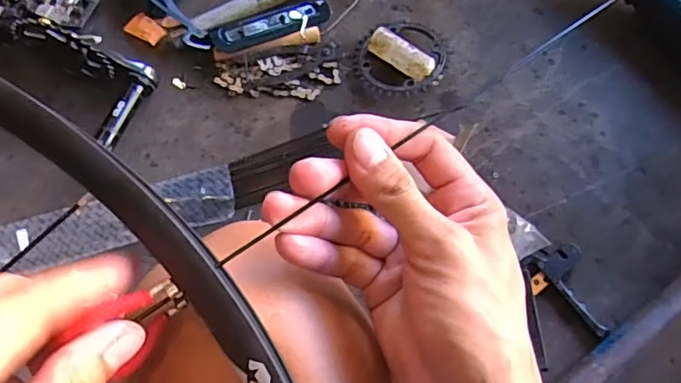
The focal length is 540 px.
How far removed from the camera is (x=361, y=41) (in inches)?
31.96

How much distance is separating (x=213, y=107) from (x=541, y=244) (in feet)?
1.604

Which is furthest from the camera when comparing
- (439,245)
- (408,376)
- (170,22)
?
(170,22)

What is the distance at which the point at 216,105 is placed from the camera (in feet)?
2.560

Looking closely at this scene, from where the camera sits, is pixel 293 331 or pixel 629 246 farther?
pixel 629 246

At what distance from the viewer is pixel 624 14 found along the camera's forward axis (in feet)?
2.666

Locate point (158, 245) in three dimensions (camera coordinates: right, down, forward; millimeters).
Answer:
(-72, 21, 214)

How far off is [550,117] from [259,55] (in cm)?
42.8

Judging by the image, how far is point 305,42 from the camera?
2.587ft

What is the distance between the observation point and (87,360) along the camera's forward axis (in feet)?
0.631

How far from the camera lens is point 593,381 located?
650mm

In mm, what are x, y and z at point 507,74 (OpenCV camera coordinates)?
(247, -172, 798)

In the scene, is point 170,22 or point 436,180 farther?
point 170,22

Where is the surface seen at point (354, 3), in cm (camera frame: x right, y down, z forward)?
(2.1, -28.5, 82.2)

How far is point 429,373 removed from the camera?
9.37 inches

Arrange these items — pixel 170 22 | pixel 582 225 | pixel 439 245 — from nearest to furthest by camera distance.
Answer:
pixel 439 245 → pixel 582 225 → pixel 170 22

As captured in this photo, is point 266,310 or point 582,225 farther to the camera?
point 582,225

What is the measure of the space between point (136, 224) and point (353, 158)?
0.095 m

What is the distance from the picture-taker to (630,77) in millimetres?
816

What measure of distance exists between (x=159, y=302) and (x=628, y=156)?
0.725 m

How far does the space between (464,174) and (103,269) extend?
0.540 ft

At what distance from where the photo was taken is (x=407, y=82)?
2.532ft

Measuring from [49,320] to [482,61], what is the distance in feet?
2.395
